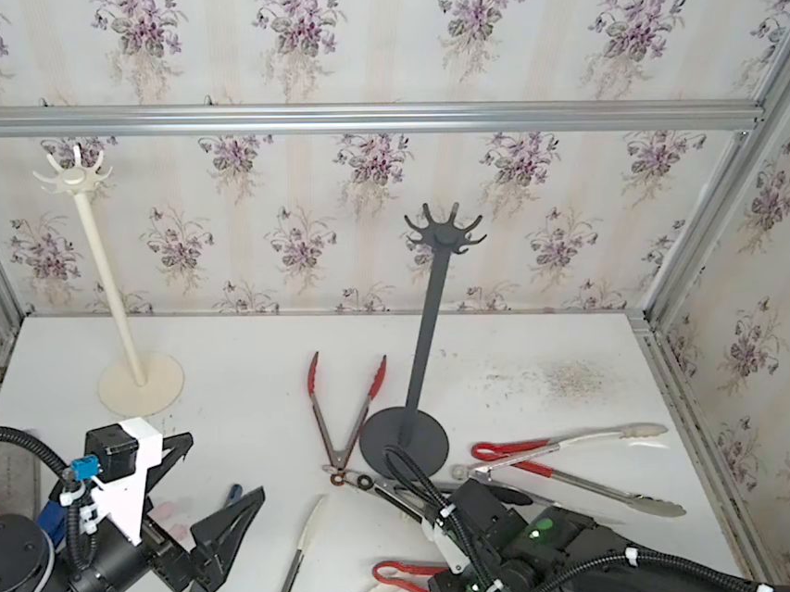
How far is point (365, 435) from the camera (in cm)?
105.9
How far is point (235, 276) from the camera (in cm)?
121.6
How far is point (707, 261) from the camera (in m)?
1.151
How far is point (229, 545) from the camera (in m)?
0.551
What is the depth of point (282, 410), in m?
1.098
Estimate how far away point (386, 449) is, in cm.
104.9
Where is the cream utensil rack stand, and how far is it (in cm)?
(137, 386), 111.8 cm
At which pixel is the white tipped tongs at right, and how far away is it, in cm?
(626, 434), 106.7 cm
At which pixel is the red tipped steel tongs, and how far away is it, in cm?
(338, 457), 102.4 cm
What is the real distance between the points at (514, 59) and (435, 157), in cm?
17.5
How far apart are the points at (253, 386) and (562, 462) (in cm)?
50.0
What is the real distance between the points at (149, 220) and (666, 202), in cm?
85.4
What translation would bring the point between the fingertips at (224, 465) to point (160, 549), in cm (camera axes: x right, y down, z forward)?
-3.5, 5.1, -9.0
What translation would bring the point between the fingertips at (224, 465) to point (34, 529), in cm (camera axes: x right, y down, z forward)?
-10.3, 2.3, -14.9
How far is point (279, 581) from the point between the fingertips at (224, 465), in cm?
37.3
